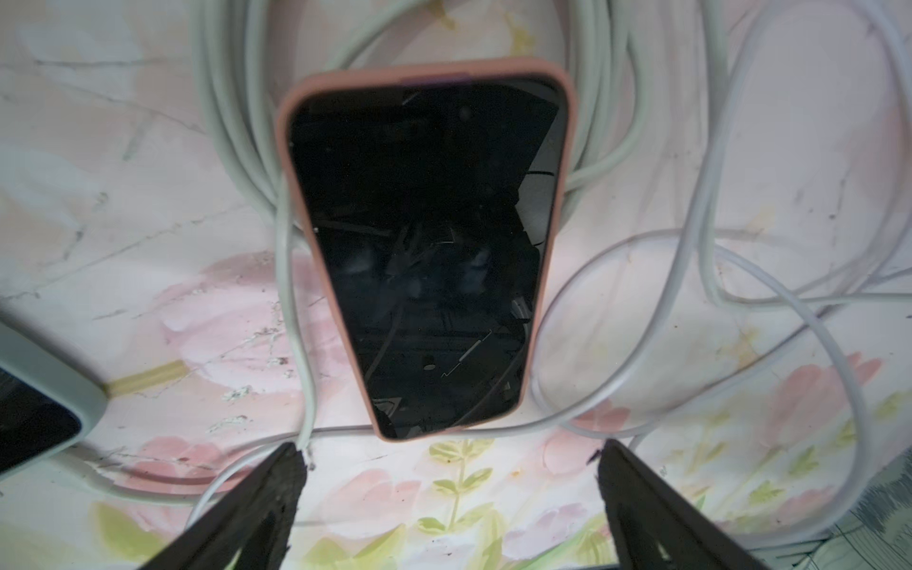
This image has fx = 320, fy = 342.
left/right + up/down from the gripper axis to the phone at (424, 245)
left: 0.8 cm; up: 5.3 cm
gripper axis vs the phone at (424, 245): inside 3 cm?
no
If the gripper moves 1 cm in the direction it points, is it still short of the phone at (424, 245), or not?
yes
